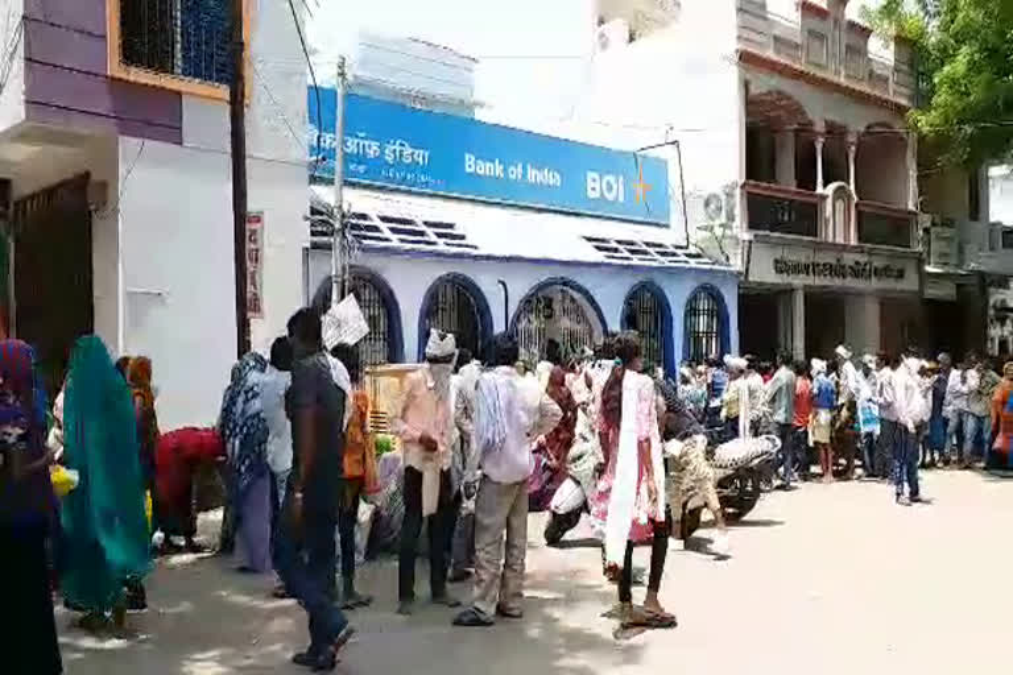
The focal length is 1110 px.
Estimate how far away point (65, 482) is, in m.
5.320
